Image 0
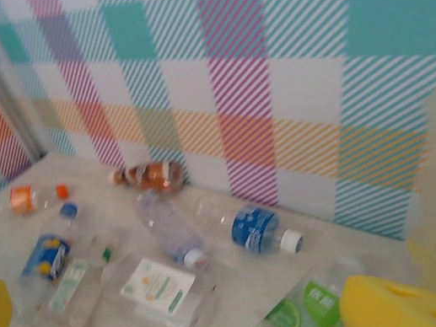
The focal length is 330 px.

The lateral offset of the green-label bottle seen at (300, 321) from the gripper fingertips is 13.6 cm to the right.
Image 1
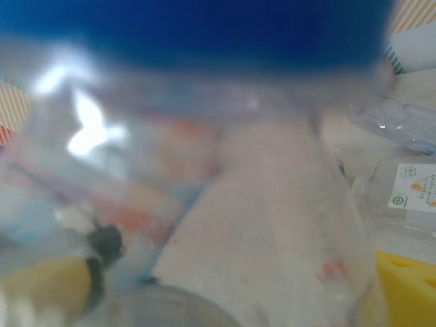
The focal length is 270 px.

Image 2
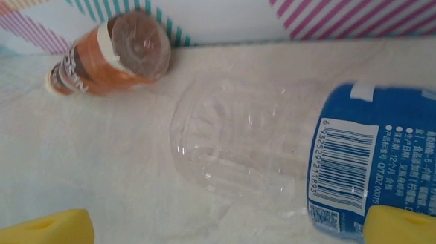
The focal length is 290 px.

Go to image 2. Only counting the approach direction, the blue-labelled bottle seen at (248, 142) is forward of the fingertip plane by 9.4 cm.
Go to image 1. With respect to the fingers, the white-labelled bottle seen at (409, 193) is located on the right.
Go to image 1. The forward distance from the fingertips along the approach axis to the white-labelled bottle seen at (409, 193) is 19.4 cm.
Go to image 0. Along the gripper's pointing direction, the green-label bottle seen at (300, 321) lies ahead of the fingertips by 17.2 cm.
